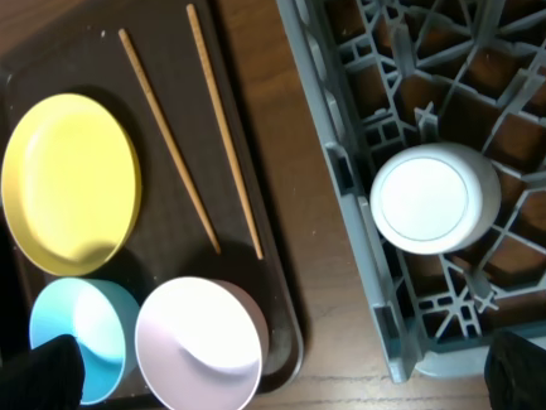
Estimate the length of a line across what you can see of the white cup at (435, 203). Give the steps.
Actual size: about 5.5 cm
Opposite edges: (428, 145), (442, 251)
Apparent size = sqrt((442 - 428)^2 + (251 - 145)^2) = 107 px
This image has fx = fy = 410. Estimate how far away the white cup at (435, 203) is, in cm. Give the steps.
Distance from the camera = focal length * actual size / apparent size = 410 * 5.5 / 107 = 21.1 cm
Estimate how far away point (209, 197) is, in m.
0.37
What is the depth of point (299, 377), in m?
0.35
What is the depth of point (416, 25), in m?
0.30
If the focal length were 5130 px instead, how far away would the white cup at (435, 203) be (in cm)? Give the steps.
Distance from the camera = focal length * actual size / apparent size = 5130 * 5.5 / 107 = 263.7 cm
